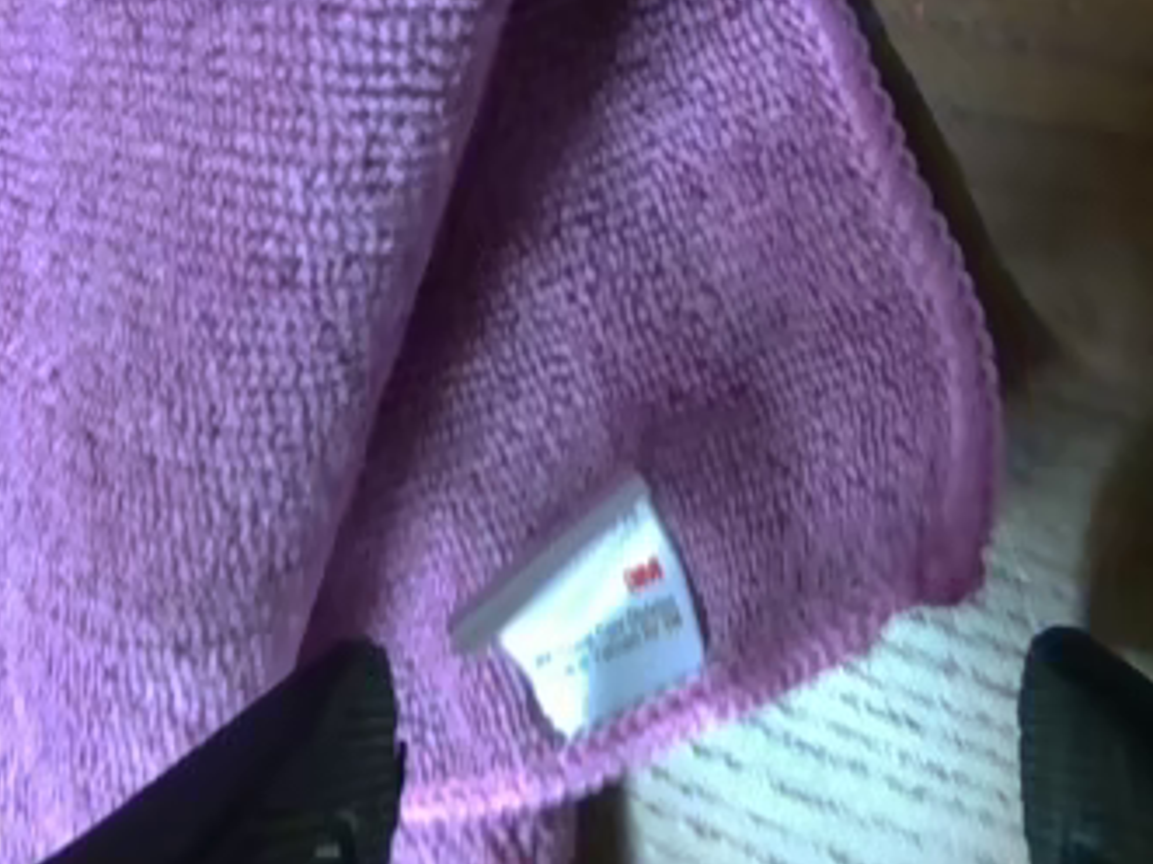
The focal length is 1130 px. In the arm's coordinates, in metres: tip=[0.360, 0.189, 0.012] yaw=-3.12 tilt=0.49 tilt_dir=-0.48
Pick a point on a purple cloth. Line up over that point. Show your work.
Purple cloth: pixel (433, 224)
Spot straight below the gripper: (747, 653)
Gap right in the image: about -0.029 m
Gap up in the image: about 0.040 m
Image right, in the arm's axes = (cos(yaw), sin(yaw)) = (cos(-3.12), sin(-3.12)) = (-1.000, -0.022)
Image up, in the arm's axes = (-sin(yaw), cos(yaw)) = (0.022, -1.000)
Move = gap right * image right + gap up * image up = -0.029 * (-1.000, -0.022) + 0.040 * (0.022, -1.000) = (0.030, -0.039) m
New position = tip + move = (0.360, 0.189) + (0.030, -0.039) = (0.390, 0.150) m
Distance to move = sqrt(0.030^2 + (-0.039)^2) = 0.049 m
Already lined up (within 0.02 m)? 0.049 >= 0.02, so no
